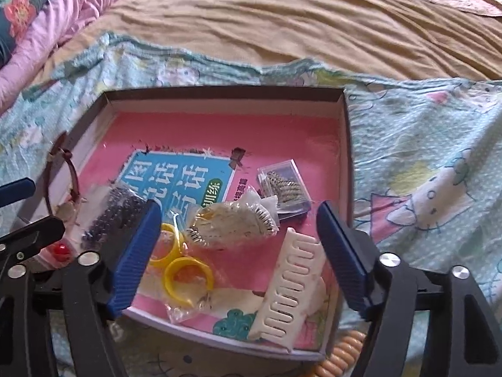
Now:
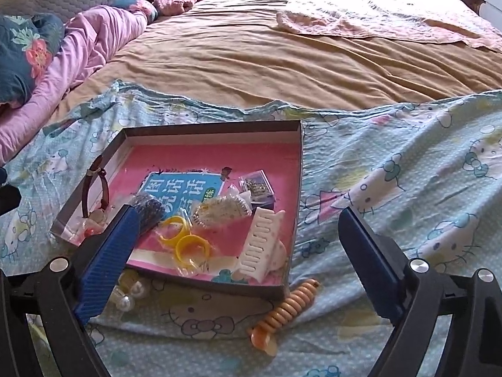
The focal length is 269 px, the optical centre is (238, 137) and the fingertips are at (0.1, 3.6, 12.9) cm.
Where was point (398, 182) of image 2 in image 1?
[466, 187]
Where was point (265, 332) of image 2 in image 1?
out of view
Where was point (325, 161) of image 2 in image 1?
[374, 147]
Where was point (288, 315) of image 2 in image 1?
out of view
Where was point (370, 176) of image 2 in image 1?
[438, 178]
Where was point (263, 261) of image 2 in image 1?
[298, 319]
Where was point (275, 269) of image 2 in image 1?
[310, 314]
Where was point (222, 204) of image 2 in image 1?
[234, 216]
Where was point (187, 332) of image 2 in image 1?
out of view
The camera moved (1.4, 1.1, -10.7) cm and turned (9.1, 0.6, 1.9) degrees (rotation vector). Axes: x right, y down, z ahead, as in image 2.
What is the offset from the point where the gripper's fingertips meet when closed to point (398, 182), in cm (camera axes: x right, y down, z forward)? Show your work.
In image 1: (466, 187)
Lens distortion: too large to triangulate
Depth ≈ 26.9 cm
Right of the camera ≈ 18.5 cm
Down from the camera ≈ 5.2 cm
Offset = (right, down, depth) - fingertips = (18.5, 5.2, 26.9) - (0.1, 3.6, 12.9) = (18.4, 1.6, 14.0) cm
Between the fingers? no
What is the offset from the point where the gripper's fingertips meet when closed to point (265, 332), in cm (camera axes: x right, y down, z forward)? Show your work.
In image 1: out of view, so can't triangulate
Depth ≈ 17.8 cm
Right of the camera ≈ 2.2 cm
Down from the camera ≈ 16.1 cm
Offset = (right, down, depth) - fingertips = (2.2, 16.1, 17.8) - (0.1, 3.6, 12.9) = (2.1, 12.5, 4.9) cm
Between the fingers? no
